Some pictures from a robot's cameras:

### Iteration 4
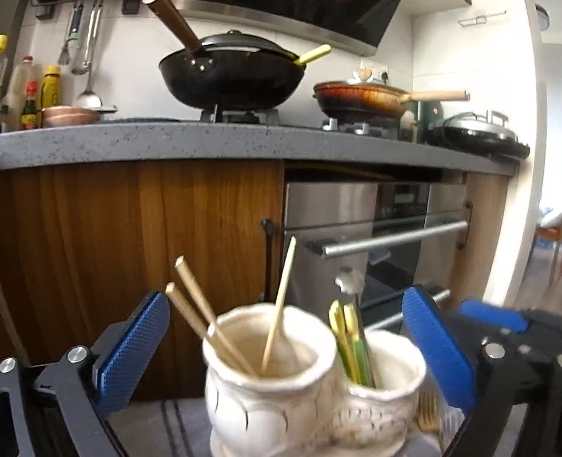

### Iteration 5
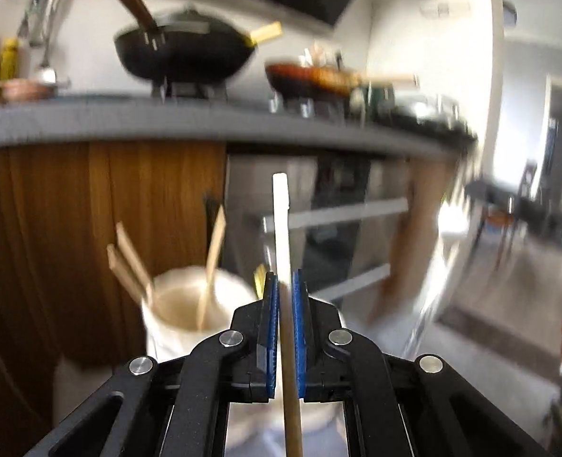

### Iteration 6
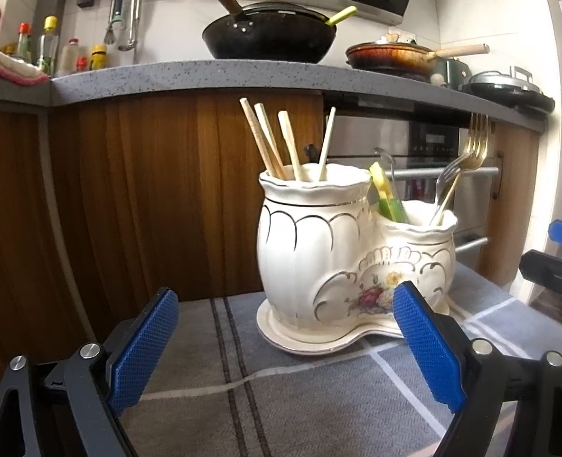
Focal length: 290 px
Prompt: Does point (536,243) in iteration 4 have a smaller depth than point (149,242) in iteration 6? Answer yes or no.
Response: No

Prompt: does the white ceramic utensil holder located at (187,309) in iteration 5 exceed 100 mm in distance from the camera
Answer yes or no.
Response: Yes

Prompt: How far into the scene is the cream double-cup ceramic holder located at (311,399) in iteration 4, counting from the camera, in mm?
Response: Approx. 157 mm

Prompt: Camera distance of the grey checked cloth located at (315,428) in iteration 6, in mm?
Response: Approx. 168 mm

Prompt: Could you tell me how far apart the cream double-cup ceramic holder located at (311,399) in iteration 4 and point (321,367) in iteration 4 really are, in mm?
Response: Approx. 24 mm

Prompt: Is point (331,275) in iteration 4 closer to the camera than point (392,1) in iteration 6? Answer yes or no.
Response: Yes

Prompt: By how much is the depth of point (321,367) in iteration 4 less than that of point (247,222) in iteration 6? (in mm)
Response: 338 mm

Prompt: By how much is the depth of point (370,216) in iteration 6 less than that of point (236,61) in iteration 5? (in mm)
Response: 381 mm

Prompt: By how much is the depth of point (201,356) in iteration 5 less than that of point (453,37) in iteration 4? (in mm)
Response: 915 mm

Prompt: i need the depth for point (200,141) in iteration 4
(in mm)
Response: Approx. 345 mm

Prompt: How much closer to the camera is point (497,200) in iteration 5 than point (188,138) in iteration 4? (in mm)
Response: 180 mm

